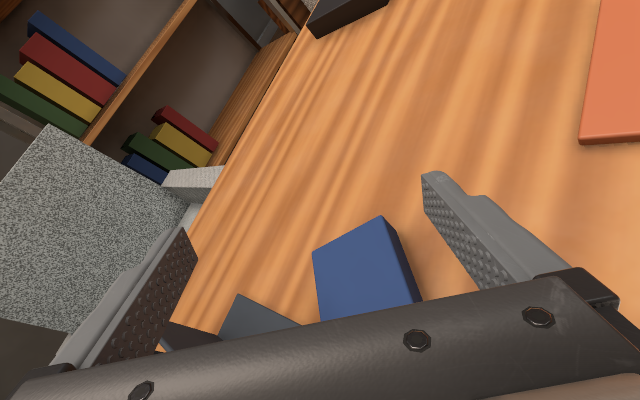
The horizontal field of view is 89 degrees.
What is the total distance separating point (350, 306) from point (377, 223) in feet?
0.185

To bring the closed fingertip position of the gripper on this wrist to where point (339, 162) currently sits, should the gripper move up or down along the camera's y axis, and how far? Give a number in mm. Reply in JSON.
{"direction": "up", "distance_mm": 46}

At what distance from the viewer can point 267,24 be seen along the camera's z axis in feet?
11.582

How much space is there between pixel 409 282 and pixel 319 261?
6.6 centimetres

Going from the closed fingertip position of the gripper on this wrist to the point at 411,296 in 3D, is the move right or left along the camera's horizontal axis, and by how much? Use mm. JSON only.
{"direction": "right", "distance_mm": 57}

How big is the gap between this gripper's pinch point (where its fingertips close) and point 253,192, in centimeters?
26.4

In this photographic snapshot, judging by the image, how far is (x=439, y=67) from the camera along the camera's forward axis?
0.295m

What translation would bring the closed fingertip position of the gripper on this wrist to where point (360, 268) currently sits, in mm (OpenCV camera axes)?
(33, 35, 52)

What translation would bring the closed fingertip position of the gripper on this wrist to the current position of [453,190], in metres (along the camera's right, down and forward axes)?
(0.059, -0.012, -0.028)

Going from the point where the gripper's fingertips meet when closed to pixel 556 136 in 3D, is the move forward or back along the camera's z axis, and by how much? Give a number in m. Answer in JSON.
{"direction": "forward", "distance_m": 0.041}

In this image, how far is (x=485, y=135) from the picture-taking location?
22.6 centimetres

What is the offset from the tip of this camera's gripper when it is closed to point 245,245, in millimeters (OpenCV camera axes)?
(-74, 41, 202)

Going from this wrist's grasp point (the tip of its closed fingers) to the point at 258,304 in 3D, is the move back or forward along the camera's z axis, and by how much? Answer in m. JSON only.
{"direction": "forward", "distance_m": 0.134}

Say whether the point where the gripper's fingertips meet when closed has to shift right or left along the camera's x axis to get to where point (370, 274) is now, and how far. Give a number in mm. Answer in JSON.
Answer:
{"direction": "right", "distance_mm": 38}

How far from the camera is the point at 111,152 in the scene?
1.363m

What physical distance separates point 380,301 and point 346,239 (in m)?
0.053

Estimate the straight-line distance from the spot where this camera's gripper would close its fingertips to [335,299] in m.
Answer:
0.075

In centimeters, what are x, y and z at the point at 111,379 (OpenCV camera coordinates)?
(-4.1, 3.5, 6.3)

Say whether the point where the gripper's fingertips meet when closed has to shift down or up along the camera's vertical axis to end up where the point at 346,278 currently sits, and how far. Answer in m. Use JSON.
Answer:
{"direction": "down", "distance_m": 0.041}

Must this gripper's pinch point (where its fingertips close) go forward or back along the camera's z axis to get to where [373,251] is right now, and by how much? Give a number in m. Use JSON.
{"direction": "forward", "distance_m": 0.053}
